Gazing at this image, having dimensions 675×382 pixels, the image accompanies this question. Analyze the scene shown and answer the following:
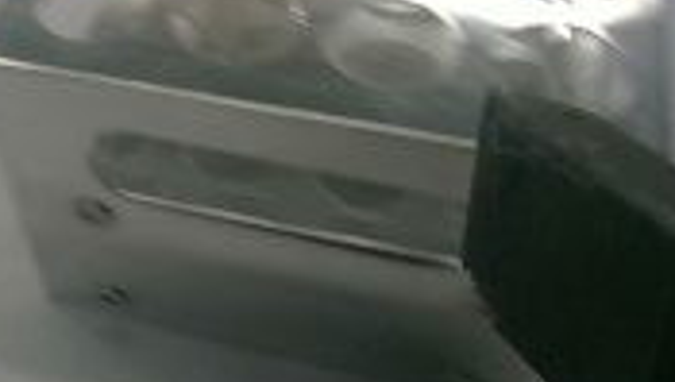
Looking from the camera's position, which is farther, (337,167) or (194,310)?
(194,310)

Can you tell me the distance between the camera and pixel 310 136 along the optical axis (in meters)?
0.124

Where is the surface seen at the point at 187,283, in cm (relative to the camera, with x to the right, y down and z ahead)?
(-3.0, 1.8, 16.4)

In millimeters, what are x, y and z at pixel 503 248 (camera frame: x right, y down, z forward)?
(18, 6, 101)

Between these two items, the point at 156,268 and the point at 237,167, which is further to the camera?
the point at 156,268

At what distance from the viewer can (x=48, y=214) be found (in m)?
0.154

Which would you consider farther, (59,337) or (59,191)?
(59,337)

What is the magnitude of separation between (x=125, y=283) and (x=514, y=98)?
95 millimetres

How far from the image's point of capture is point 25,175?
145 mm

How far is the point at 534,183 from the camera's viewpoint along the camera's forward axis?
96 millimetres

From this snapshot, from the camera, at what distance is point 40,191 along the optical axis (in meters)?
0.148

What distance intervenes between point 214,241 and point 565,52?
0.212 feet

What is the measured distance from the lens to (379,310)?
0.520ft

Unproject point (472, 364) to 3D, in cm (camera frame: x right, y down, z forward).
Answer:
(2.4, 3.2, 16.7)

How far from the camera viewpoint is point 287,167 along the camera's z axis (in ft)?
0.449

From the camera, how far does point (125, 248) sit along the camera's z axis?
158 millimetres

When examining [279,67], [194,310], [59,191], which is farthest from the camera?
[194,310]

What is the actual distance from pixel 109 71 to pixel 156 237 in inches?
1.55

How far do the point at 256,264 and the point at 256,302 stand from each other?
0.014m

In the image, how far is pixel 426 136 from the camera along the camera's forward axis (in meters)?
0.119

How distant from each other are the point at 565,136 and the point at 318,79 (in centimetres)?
4.1

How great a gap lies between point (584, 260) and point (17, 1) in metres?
0.095

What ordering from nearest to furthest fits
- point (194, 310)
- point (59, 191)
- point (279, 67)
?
1. point (279, 67)
2. point (59, 191)
3. point (194, 310)
